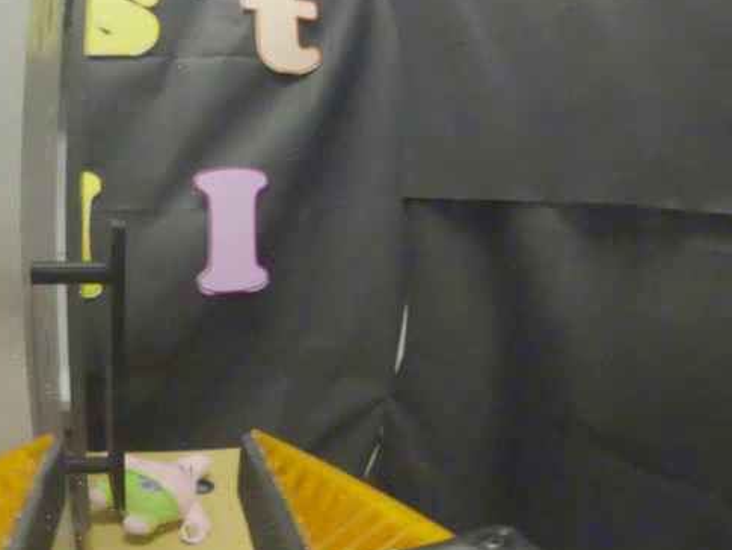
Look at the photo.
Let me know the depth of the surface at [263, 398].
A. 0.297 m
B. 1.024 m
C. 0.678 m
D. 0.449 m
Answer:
B
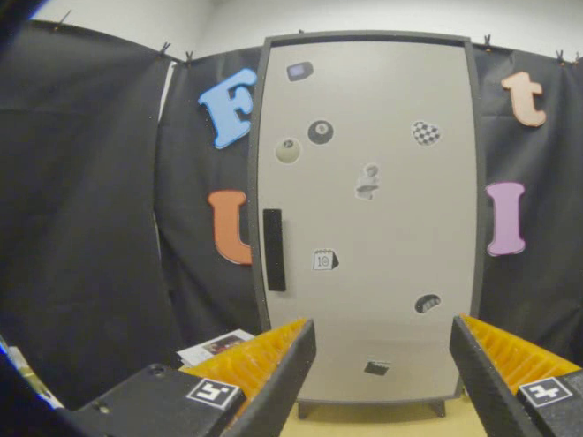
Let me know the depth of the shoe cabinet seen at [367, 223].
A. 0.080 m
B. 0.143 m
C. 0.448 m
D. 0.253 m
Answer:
C
